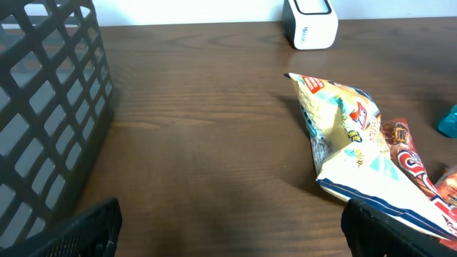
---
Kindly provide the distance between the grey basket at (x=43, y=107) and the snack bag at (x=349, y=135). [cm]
25.6 cm.

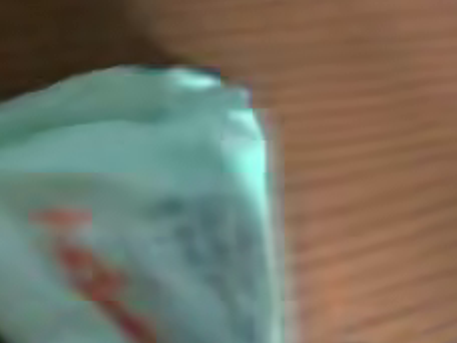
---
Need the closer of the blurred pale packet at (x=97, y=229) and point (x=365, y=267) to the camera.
The blurred pale packet at (x=97, y=229).

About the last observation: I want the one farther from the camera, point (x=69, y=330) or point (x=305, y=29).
Point (x=305, y=29).

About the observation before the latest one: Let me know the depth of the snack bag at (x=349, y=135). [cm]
21.8 cm.

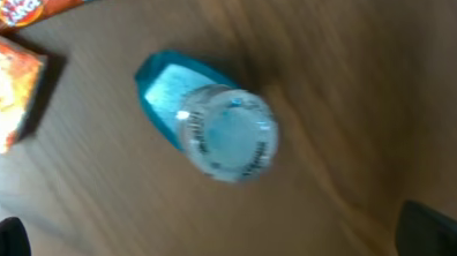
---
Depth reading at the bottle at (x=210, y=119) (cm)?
12.4 cm.

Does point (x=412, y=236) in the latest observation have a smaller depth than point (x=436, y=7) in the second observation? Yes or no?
Yes.

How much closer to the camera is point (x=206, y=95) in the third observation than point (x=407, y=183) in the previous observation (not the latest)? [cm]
2.3 cm.

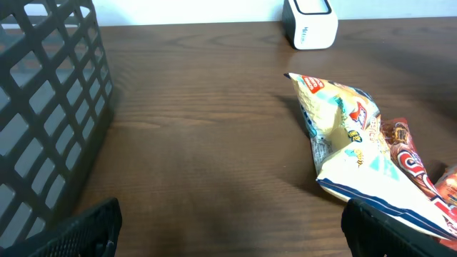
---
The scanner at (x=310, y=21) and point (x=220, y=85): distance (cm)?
22.3 cm.

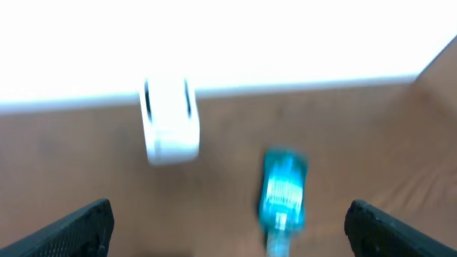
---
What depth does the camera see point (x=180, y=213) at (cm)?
37.4 cm.

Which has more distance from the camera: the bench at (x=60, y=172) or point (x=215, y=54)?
Point (x=215, y=54).

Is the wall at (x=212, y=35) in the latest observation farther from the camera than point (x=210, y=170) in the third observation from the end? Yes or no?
Yes.

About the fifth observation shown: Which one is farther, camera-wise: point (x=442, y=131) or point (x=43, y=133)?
Point (x=442, y=131).

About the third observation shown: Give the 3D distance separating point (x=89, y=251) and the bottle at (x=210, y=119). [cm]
22.7 cm.

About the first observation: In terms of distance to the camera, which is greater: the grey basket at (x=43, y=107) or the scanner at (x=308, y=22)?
The scanner.

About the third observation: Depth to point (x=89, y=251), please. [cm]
29.8 cm.

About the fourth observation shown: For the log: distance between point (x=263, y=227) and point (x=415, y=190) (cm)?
13.5 cm.

